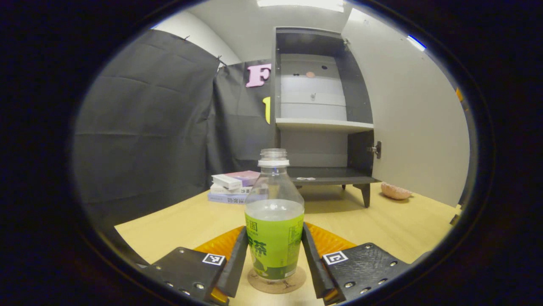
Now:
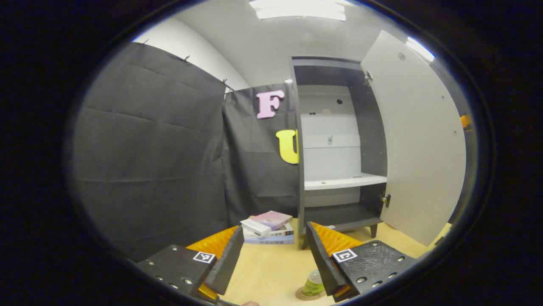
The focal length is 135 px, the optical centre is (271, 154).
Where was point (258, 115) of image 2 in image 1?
[248, 84]
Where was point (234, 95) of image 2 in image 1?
[227, 68]
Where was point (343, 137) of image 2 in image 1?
[327, 95]
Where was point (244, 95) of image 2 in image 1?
[236, 68]
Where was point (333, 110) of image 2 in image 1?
[317, 73]
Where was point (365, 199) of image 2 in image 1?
[354, 162]
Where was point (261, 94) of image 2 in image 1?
[252, 67]
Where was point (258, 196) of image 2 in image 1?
[239, 159]
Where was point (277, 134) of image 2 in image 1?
[264, 100]
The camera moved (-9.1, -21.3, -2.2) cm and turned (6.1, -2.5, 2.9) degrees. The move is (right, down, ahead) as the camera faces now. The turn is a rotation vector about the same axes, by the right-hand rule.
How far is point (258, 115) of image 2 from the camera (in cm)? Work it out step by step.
Match in image 1: (248, 84)
Lens distortion: too large to triangulate
Depth ≈ 130.3 cm
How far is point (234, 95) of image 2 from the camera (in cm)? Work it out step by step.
Match in image 1: (227, 68)
Lens distortion: too large to triangulate
Depth ≈ 139.1 cm
